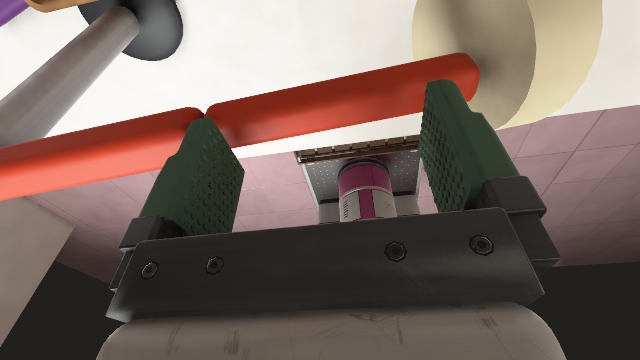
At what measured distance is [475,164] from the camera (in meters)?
0.080

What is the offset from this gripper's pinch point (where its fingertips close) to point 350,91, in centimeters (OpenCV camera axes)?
(1.4, -2.1, 0.3)

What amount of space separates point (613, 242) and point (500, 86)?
3.346 m

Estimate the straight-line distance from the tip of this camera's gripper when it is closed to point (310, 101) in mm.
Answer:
18

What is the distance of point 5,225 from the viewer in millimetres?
1753

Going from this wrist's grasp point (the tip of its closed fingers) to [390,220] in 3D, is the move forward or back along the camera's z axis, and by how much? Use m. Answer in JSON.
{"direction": "back", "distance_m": 0.063}

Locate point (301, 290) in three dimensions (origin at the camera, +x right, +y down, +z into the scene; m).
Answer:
(-0.004, 0.024, 0.060)

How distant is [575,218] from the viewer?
2071mm

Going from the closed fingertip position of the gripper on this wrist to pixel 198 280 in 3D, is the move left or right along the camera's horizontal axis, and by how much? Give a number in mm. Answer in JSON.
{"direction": "left", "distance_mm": 30}

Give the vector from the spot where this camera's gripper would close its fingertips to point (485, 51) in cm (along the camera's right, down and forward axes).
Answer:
(7.9, -4.0, 0.5)

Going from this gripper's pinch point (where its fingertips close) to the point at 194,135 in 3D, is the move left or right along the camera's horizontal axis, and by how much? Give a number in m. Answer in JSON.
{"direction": "left", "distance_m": 0.052}

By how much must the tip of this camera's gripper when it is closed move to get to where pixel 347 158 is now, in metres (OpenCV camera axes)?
(0.110, -0.065, 0.989)

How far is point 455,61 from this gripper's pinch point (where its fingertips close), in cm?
7.1

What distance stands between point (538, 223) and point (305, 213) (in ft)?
6.509

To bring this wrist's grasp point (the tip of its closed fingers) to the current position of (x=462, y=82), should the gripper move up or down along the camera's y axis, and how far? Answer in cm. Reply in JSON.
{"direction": "up", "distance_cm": 2.3}

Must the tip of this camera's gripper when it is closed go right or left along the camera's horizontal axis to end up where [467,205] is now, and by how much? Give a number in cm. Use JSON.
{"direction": "right", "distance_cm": 4.3}

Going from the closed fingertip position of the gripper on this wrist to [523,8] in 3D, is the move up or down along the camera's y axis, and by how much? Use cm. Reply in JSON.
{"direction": "up", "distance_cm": 4.6}

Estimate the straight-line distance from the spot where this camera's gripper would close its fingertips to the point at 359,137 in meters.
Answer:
0.357

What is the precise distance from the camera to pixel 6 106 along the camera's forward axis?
19.0 centimetres

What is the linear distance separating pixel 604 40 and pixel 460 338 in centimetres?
48.9
